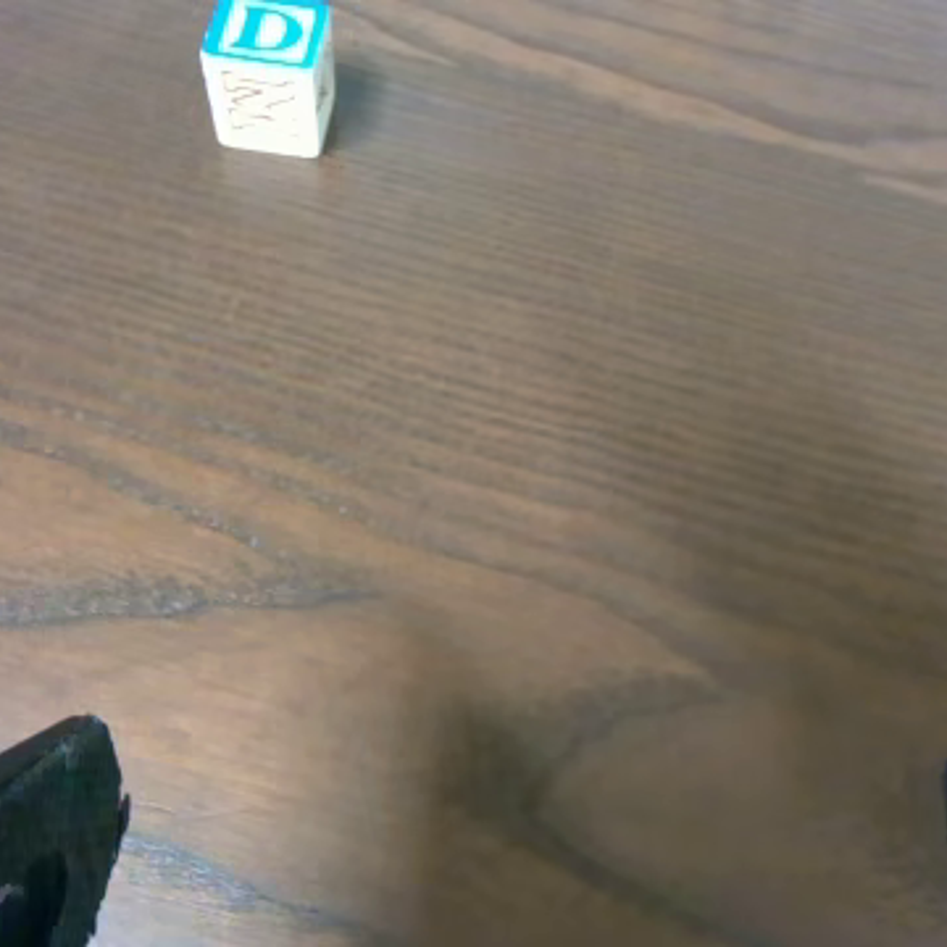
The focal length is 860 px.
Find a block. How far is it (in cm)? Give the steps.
Location: (269, 53)
Edge pixels: (206, 78), (332, 78)
Size in pixels = 332 - 206 = 126 px
True size: about 3.3 cm
Depth = focal length * true size / size in pixels = 860 * 3.3 / 126 = 22.5 cm
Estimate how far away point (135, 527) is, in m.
0.19
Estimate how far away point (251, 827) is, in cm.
16.5
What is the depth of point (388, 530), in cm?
19.8
